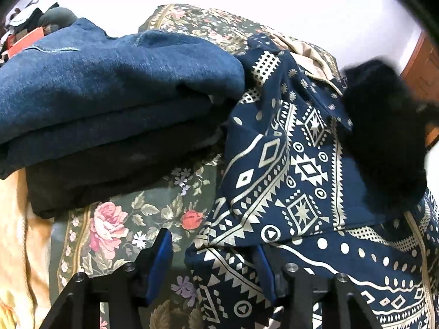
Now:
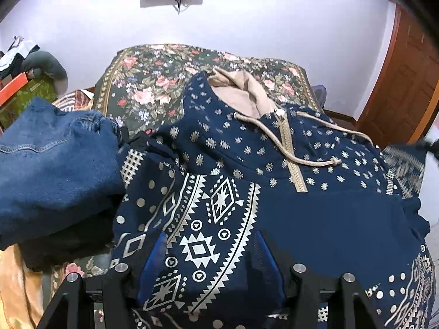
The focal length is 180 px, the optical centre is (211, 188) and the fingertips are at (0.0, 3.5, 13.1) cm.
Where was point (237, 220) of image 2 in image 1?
[329, 146]
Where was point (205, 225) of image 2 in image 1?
[306, 147]
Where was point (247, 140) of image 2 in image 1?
[320, 94]
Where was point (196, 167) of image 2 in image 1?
[288, 98]
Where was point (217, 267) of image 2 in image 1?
[330, 184]
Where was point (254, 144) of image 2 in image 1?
[324, 98]
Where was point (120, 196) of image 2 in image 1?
[233, 100]
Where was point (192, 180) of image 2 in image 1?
[286, 106]
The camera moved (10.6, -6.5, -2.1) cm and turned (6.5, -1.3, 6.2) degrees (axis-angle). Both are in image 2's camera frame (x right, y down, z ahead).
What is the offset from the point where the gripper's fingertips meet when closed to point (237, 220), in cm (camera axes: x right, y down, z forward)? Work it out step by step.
Same point in image 1: (329, 146)
Lens distortion: too large to triangulate
Depth ≈ 17.3 cm
Right of the camera ≈ 2.6 cm
Down from the camera ≈ 3.2 cm
Offset = (right, down, depth) − fingertips = (2.6, 3.2, 17.3) − (0.0, 3.5, 13.1) = (2.6, -0.3, 4.2) cm
Between the fingers? no
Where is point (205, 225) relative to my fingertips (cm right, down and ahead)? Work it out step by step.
Same point in image 1: (306, 147)
Lens distortion: too large to triangulate
Depth ≈ 17.8 cm
Right of the camera = (x − centre x) × depth / focal length = (205 − 211) × 17.8 / 180 = -0.6 cm
Down from the camera = (y − centre y) × depth / focal length = (225 − 188) × 17.8 / 180 = 3.7 cm
Offset = (right, down, depth) − fingertips = (-0.6, 3.7, 17.8) − (0.0, 3.5, 13.1) = (-0.6, 0.2, 4.7) cm
Between the fingers? no
